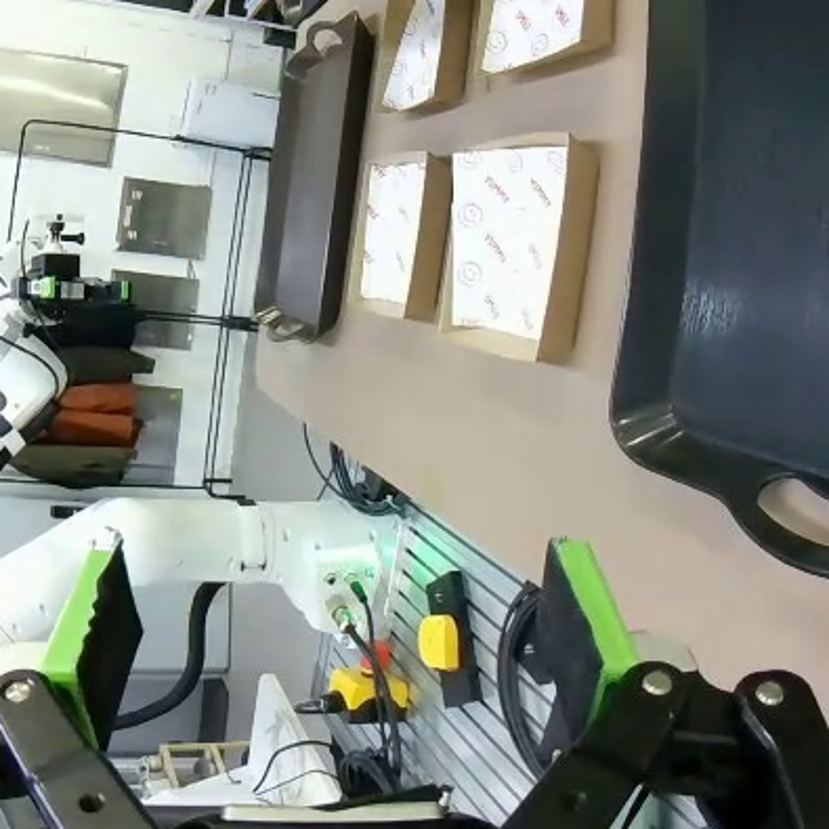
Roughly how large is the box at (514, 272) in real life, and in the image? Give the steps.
True span ≈ 15.3 cm
Opposite edges: (505, 356), (530, 137)
Span in the image = √((530 − 505)² + (356 − 137)²) = 220 px
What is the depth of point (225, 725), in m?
4.564
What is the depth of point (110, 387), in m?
4.016
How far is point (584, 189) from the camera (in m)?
0.455
